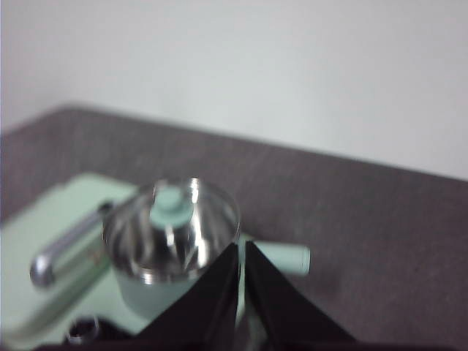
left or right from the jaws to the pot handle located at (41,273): left
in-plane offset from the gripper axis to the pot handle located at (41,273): left by 222 mm / down by 165 mm
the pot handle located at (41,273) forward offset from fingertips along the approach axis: 201 mm
